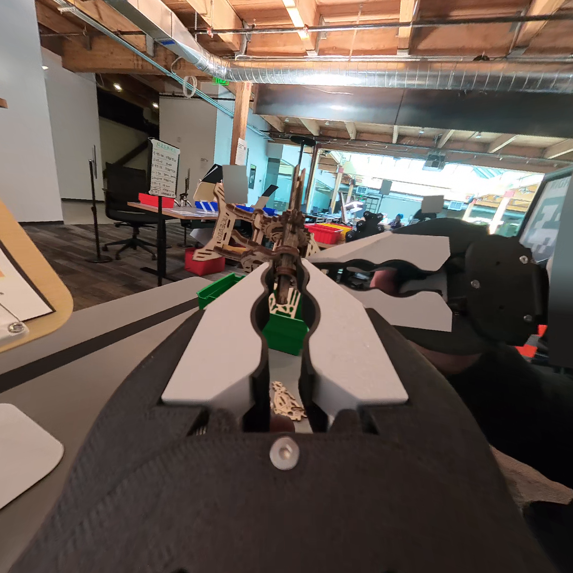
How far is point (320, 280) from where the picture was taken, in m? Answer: 0.112 m.
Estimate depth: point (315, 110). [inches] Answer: 155.8 in.
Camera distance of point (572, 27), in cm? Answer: 257.0 cm.
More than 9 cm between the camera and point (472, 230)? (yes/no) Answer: Yes.
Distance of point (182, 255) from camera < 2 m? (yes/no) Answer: No.
